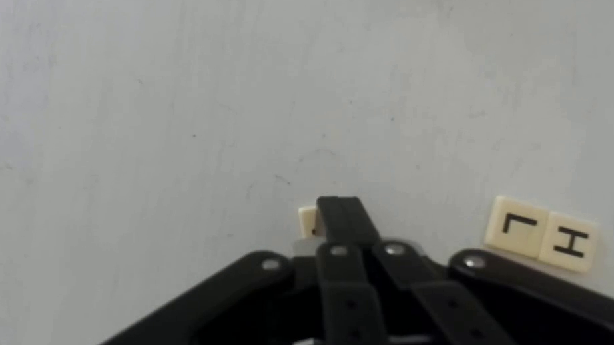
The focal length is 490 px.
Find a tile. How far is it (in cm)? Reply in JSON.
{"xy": [519, 218], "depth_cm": 17.7}
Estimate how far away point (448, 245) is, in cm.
17.7
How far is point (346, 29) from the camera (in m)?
0.180
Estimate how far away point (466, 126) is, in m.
0.179
